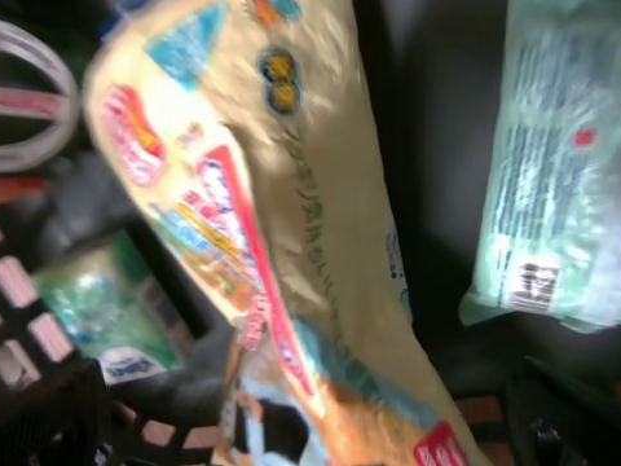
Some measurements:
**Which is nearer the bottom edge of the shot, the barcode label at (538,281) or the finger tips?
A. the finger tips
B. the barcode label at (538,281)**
A

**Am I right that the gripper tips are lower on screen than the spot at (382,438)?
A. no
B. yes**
A

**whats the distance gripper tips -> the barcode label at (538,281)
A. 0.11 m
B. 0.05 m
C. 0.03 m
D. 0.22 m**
A

